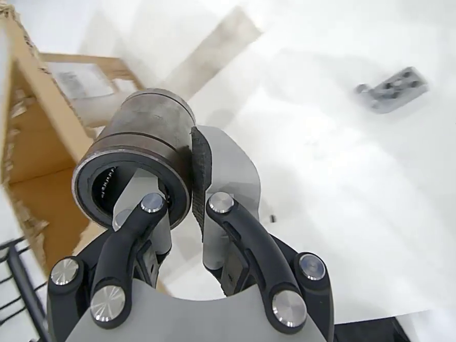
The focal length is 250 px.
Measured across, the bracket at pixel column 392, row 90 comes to 2.6 centimeters.
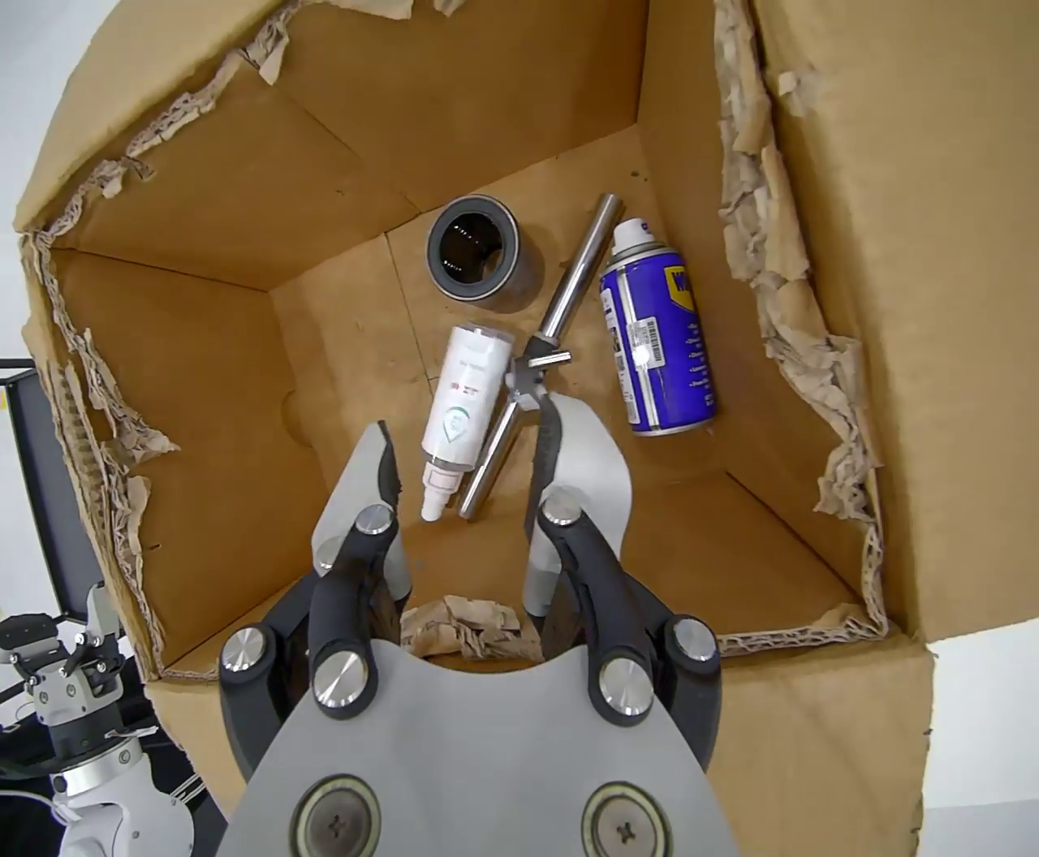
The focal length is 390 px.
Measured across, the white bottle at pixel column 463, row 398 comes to 3.8 centimeters.
